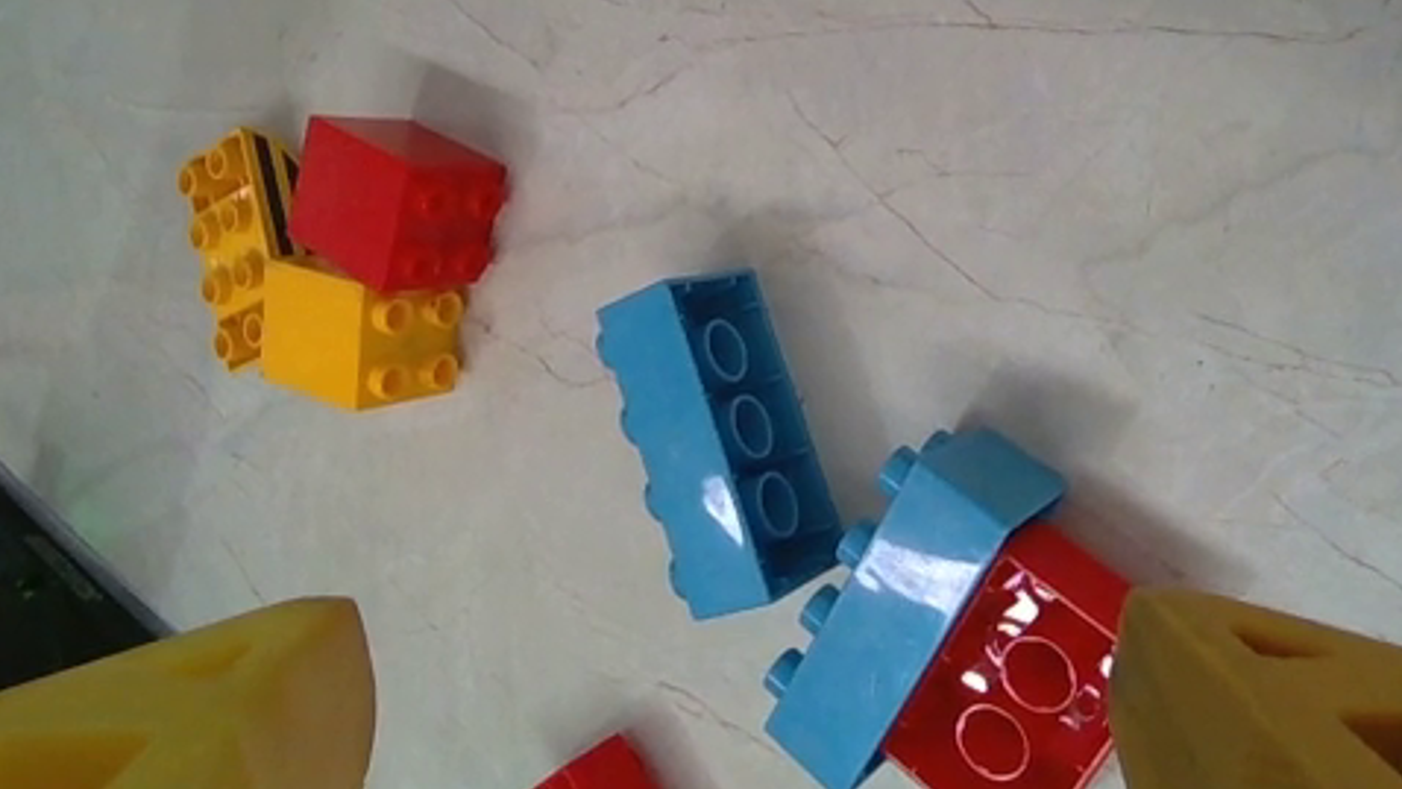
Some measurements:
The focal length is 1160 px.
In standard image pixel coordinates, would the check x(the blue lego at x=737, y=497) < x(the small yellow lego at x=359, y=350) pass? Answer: no
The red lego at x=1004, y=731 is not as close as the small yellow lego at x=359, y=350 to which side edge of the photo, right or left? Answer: left
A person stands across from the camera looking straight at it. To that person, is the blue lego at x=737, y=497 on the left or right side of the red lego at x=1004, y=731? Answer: right
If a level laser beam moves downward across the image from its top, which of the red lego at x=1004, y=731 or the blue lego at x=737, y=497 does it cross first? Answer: the blue lego
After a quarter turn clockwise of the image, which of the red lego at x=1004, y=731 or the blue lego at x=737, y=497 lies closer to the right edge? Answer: the blue lego
